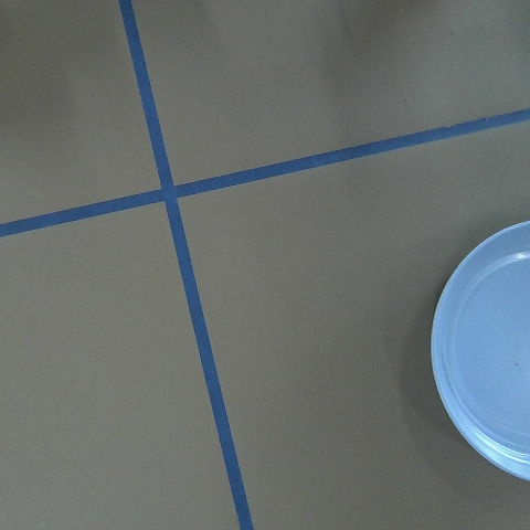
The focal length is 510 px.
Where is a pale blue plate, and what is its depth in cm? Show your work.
Position in the image: (508, 322)
Edges: (507, 229), (507, 470)
Apparent size = 470 − 229 = 241 px
Actual size ≈ 18.1 cm
Depth = focal length × actual size ÷ apparent size = 510 × 18.1 ÷ 241 = 38.3 cm
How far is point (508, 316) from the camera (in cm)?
40.6
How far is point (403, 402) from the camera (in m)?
0.401
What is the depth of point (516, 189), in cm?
41.9
